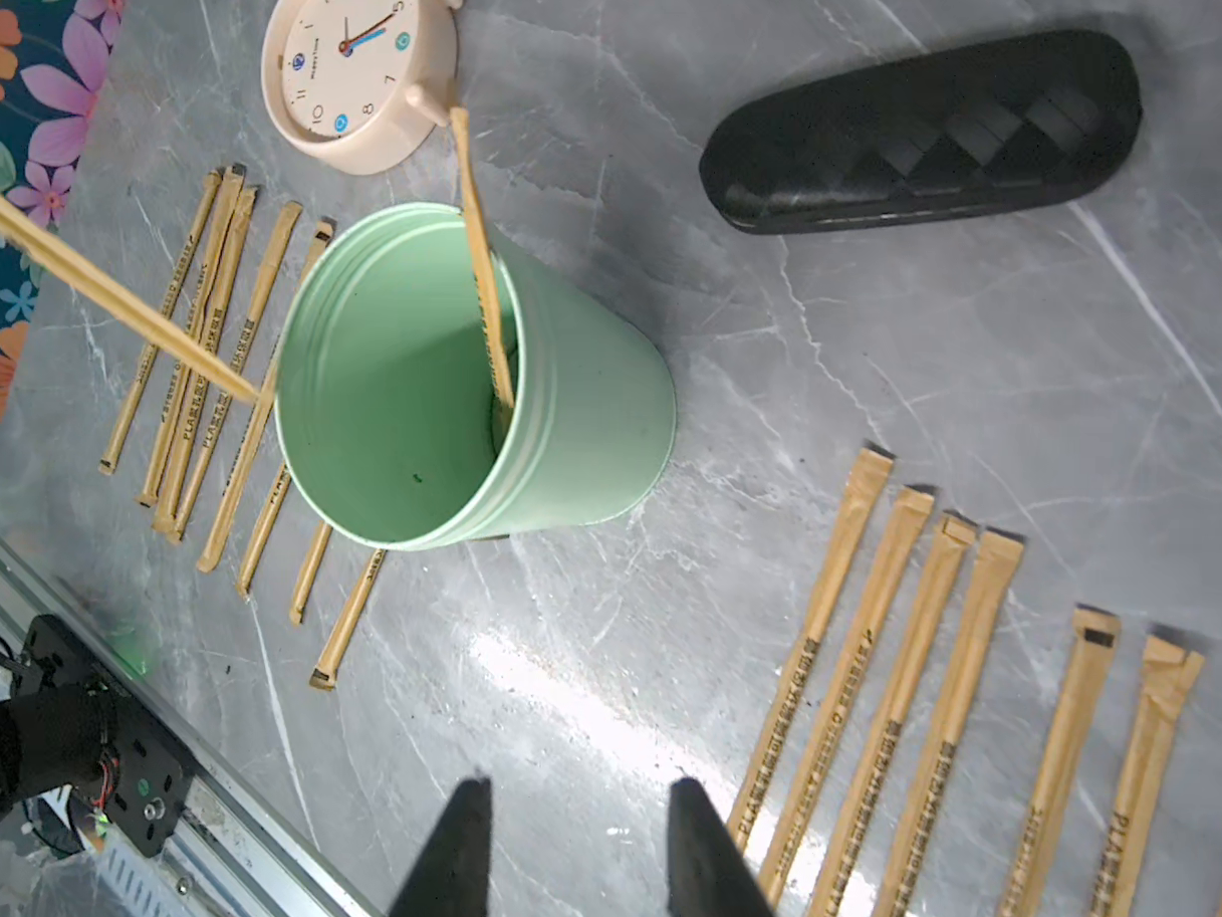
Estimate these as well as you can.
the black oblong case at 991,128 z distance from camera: 25.9 cm
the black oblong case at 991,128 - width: 6.2 cm
